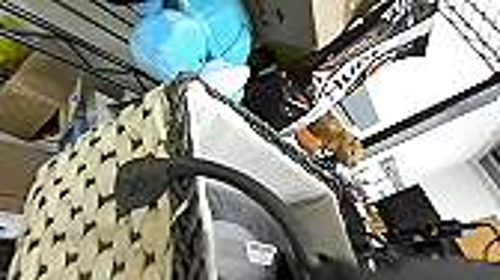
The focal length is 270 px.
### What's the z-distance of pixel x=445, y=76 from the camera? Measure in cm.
122.3 centimeters

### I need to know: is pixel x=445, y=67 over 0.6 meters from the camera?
yes

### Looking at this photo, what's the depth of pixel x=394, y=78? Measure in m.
1.136 meters

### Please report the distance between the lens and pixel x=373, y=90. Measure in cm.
117.7 centimeters

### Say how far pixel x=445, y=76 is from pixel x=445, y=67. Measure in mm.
83 millimeters

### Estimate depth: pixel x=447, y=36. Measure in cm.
99.2 centimeters

